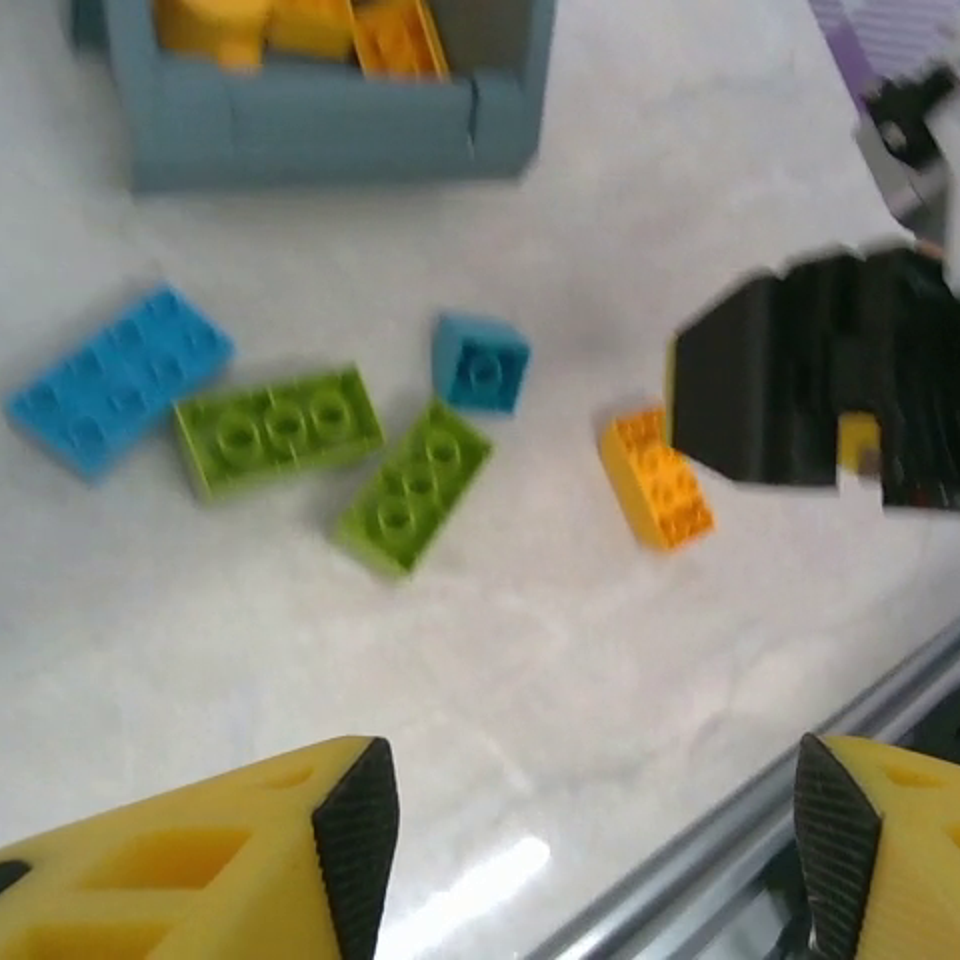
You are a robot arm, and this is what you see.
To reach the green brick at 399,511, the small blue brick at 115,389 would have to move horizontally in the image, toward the right.
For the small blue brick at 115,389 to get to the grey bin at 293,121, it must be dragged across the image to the right.
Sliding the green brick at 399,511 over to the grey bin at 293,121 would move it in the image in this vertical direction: up.
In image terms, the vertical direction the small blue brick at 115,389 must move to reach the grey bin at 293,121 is up.
